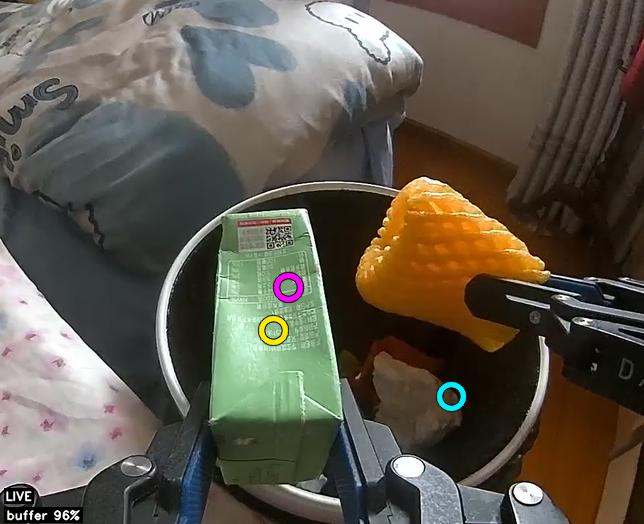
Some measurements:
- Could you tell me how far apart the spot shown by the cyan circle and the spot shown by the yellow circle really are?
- 18.0 cm.
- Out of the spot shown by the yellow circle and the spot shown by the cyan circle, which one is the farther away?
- The spot shown by the cyan circle.
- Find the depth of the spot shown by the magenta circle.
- 12.2 cm.
